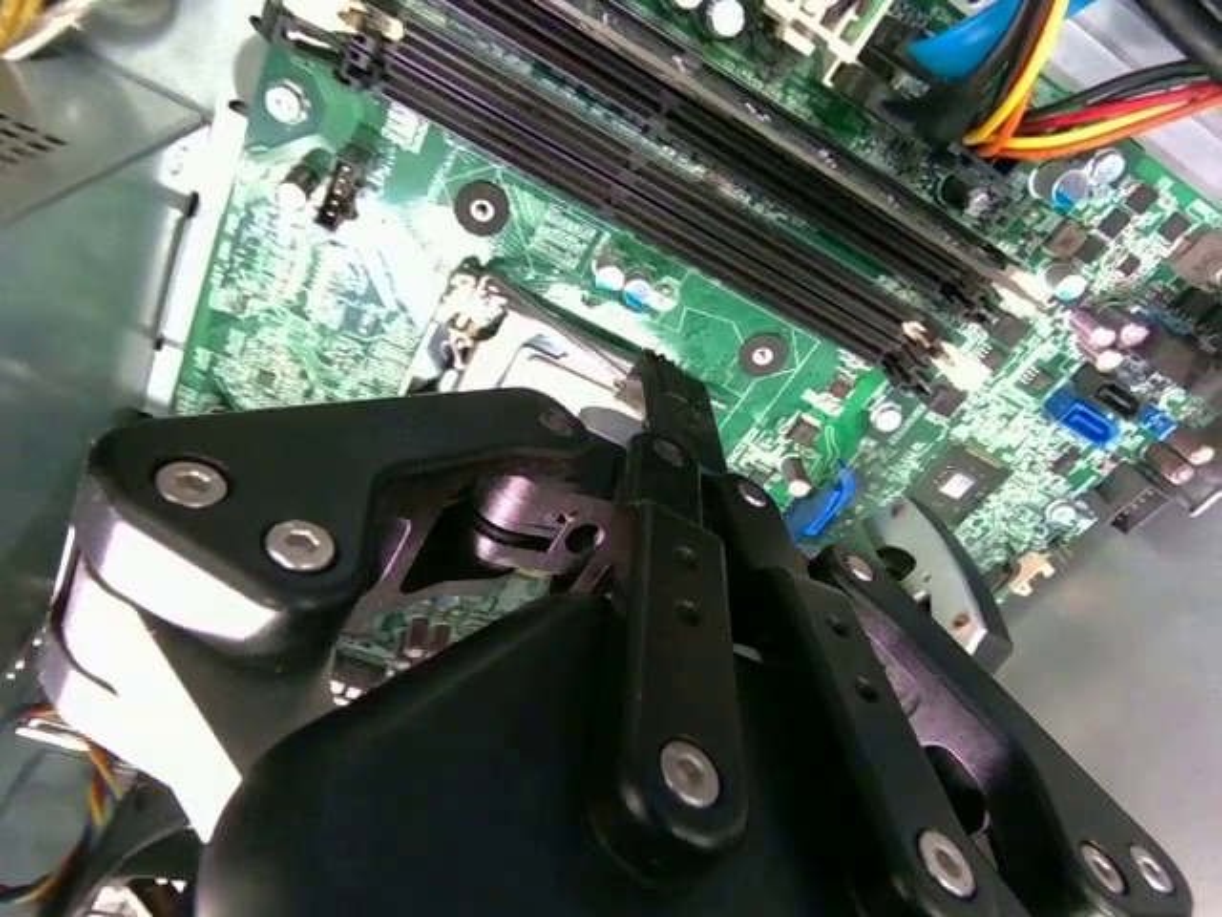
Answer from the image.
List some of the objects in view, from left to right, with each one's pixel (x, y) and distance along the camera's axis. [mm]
1. green motherboard: [294, 310], 177 mm
2. black ram slot: [440, 77], 146 mm
3. black ram slot: [720, 142], 155 mm
4. black chip: [802, 432], 199 mm
5. black chip: [946, 402], 175 mm
6. black chip: [963, 478], 209 mm
7. black chip: [1011, 331], 165 mm
8. black chip: [1037, 381], 192 mm
9. yellow cable: [1043, 50], 110 mm
10. yellow cable: [1083, 134], 124 mm
11. silver capacitor: [1091, 329], 174 mm
12. black chip: [1093, 249], 172 mm
13. black chip: [1114, 224], 169 mm
14. black chip: [1142, 197], 166 mm
15. black chip: [1175, 226], 169 mm
16. red cable: [1188, 94], 115 mm

